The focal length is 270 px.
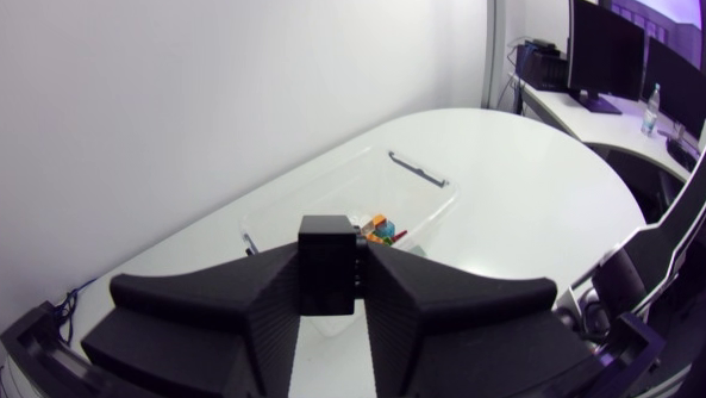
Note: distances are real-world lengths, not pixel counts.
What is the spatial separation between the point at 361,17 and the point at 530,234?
2.342 ft

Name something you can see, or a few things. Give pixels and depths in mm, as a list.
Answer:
- container (422, 194): 450 mm

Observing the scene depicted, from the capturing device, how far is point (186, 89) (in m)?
0.460

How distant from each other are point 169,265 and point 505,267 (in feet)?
2.355

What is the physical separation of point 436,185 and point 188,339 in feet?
1.343

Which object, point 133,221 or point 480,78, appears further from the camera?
point 480,78

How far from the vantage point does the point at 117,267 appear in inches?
19.61

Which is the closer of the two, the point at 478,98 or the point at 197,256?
the point at 197,256

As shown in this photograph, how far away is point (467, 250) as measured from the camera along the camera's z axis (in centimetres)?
49.2

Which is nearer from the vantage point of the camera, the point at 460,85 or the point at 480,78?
the point at 460,85

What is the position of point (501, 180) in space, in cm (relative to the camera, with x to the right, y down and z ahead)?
(38.9, -4.0, 62.7)

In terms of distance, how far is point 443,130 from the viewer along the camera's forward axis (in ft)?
2.731

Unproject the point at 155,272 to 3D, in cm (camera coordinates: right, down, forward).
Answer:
(-45.7, 18.6, 49.4)

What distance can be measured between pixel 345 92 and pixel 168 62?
0.501 meters

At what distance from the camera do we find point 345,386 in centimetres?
33.2

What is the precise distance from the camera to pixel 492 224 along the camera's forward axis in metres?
0.531

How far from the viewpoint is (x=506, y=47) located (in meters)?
1.222

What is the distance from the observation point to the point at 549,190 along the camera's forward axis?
0.576m
